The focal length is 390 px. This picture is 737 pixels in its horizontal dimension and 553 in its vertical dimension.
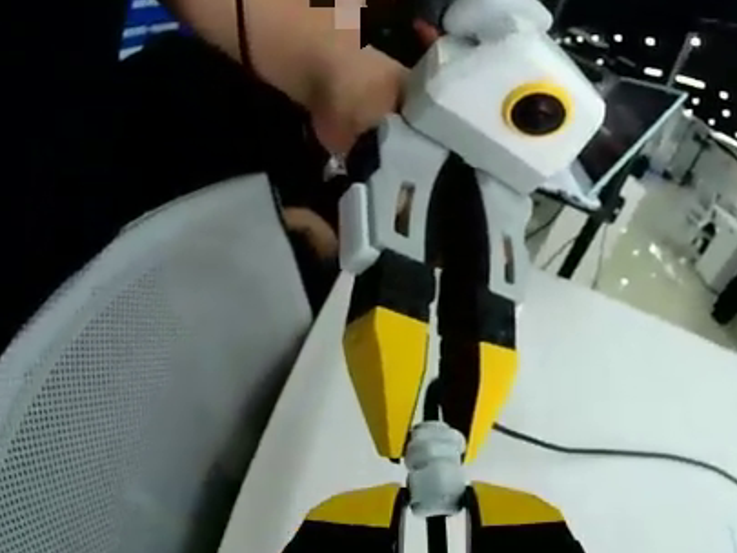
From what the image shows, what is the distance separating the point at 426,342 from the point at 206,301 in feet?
0.72

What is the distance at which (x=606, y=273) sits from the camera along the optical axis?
247.7 centimetres

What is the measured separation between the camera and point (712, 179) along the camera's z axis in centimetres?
359.0

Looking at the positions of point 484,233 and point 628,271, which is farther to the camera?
point 628,271

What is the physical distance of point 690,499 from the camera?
284 mm

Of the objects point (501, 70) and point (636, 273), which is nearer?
point (501, 70)

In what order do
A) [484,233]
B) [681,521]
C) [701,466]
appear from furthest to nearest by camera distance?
[701,466]
[681,521]
[484,233]

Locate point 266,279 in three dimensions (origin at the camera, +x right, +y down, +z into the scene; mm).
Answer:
(-95, 2, 350)

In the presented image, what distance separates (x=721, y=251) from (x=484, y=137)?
4.32 meters

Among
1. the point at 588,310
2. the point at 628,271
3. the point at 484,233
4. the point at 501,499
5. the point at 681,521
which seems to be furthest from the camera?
the point at 628,271

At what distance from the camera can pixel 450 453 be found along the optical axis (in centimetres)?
10.7

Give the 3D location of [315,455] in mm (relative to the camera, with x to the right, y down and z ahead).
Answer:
(-46, 144, 288)

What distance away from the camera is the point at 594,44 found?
4.00 meters

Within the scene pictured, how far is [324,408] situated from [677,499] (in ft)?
1.40

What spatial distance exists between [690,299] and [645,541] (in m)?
3.47

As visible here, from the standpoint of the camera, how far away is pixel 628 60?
3771 millimetres

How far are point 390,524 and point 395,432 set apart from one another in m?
0.04

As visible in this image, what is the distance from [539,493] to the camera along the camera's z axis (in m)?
0.29

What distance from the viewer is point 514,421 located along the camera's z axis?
1.164ft

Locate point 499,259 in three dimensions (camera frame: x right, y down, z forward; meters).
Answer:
(0.053, -0.007, 0.151)

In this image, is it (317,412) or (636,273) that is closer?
(317,412)

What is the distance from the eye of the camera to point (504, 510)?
81 mm

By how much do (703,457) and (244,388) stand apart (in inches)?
23.17
